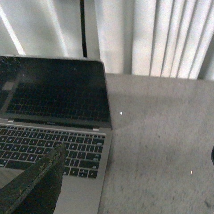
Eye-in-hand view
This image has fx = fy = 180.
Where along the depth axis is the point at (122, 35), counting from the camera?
Estimated at 0.511 metres.
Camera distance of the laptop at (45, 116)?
Looks like 0.427 metres.
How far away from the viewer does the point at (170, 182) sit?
It's roughly 0.335 metres from the lens.
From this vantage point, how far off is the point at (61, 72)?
It's roughly 0.295 metres from the lens.
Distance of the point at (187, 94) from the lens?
The depth is 0.505 metres.
